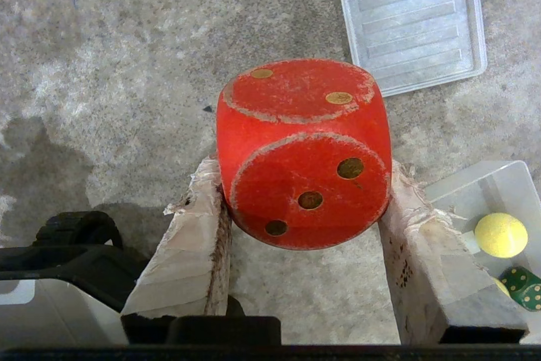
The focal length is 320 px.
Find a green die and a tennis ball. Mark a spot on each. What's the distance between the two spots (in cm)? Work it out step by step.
Green die: pixel (527, 288), depth ≈ 47.2 cm
Tennis ball: pixel (500, 234), depth ≈ 46.2 cm
Gap across the image ≈ 9.4 cm
Depth gap = 47.2 - 46.2 = 1.0 cm
Total distance = sqrt(gap across the image^2 + depth gap^2) = sqrt(9.4^2 + 1.0^2) = 9.5 cm
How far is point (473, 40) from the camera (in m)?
0.449
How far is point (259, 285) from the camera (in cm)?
55.2
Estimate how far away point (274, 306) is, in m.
0.559
